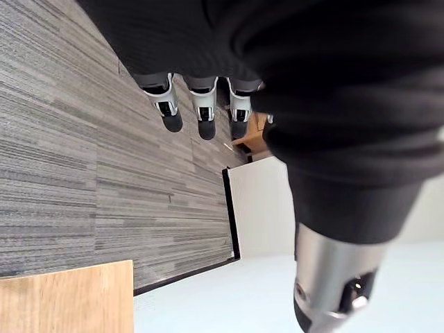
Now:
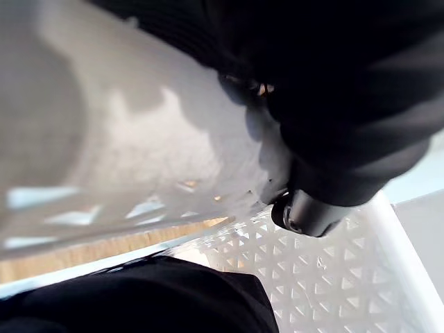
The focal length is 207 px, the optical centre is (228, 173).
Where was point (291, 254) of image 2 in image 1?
out of view
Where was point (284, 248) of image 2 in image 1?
out of view
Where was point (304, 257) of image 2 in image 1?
out of view
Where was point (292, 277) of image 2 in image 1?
out of view
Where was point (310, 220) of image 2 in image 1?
on the gripper
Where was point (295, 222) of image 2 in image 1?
on the gripper
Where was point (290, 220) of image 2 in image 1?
on the gripper
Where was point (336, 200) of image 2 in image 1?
on the gripper
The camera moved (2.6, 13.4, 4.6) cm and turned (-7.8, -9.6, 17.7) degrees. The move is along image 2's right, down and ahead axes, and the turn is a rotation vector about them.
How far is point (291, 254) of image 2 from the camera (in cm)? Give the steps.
Same point in image 1: out of view, so can't triangulate
Estimated depth: about 16.0 cm
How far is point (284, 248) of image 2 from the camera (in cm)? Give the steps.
Same point in image 1: out of view, so can't triangulate
Estimated depth: about 16.3 cm
